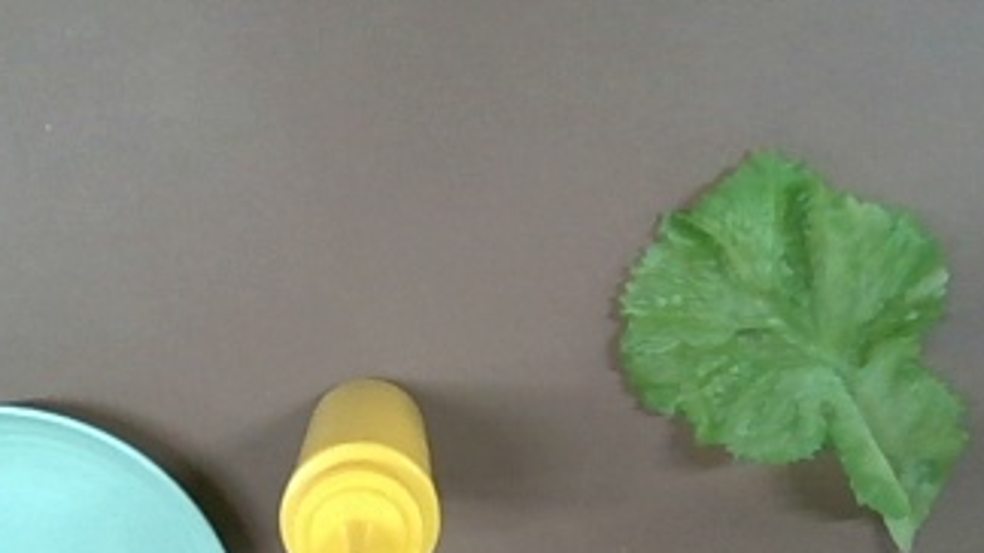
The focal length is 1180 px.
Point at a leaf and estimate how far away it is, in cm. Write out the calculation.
Position in the image: (785, 296)
Endpoints: (655, 247), (965, 413)
Size in the image = √((965 - 655)² + (413 - 247)²) = 352 px
True size ≈ 14.2 cm
Distance = focal length · true size / size in the image = 1180 · 14.2 / 352 = 47.6 cm
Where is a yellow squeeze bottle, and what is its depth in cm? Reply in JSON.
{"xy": [359, 499], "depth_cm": 33.6}
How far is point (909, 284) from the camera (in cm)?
45.4
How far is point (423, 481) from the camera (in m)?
0.35
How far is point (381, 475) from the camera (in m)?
0.34
